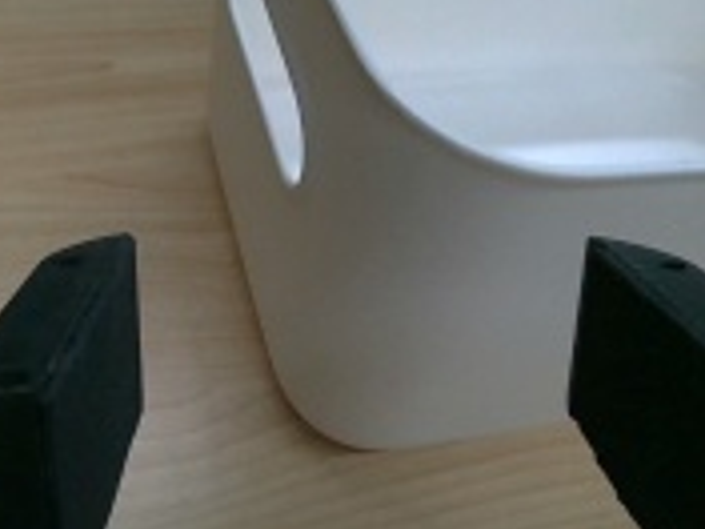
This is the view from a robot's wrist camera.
1. How far apart are the spot at (366,422) and the spot at (82,450) in real space, point to point? No need to be exact. Reply in plain English.
Close to 183 mm.
2. How far from the spot at (430,186) is the spot at (274,26)? No need to be exact. Reply in plain English.
69 mm
3. Of the spot at (82,450) and the spot at (230,110), which sits deeper in the scene? Reply in plain English.
The spot at (230,110) lies farther out.
4. How far is the spot at (430,186) from where the picture was taken? No need to be exact. Reply in plain English.
I'd say 168 mm.
5. The spot at (698,110) and the spot at (366,422): which one is nearer to the camera? Reply in plain English.
The spot at (366,422) is in front.
